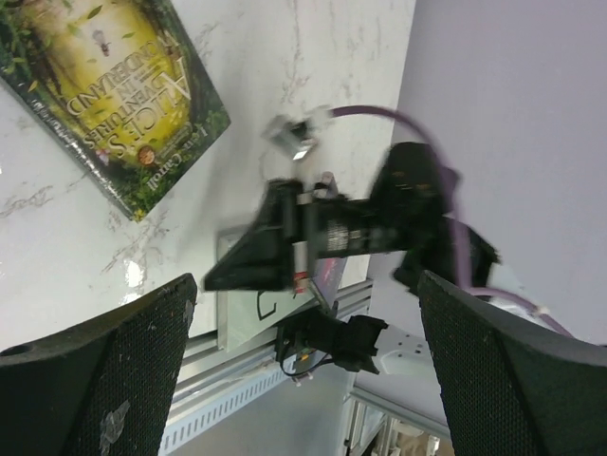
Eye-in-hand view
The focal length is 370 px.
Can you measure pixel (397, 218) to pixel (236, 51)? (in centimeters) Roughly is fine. about 26 cm
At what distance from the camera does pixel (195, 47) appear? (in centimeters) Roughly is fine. about 36 cm
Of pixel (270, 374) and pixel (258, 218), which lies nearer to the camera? pixel (258, 218)
